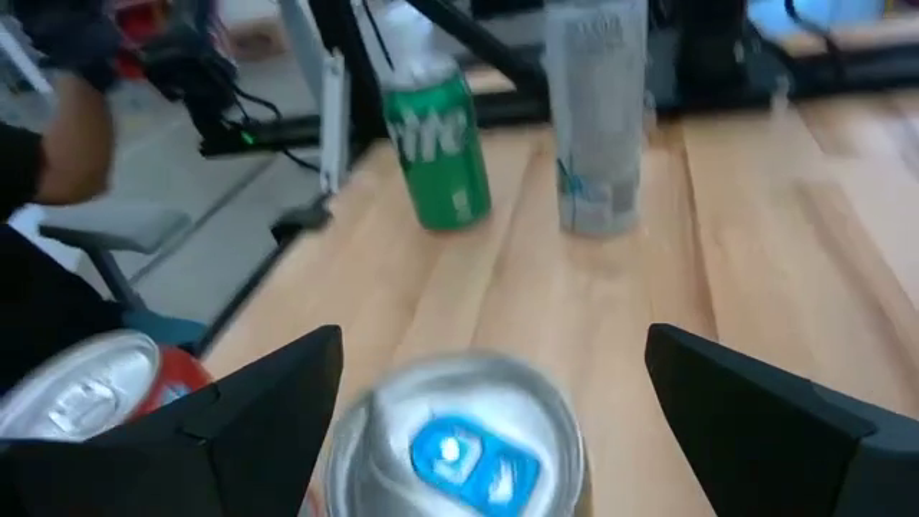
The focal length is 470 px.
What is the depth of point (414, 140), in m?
0.330
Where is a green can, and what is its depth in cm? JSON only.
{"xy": [428, 112], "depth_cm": 31.6}
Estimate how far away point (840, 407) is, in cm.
6.6
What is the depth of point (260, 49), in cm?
405.4
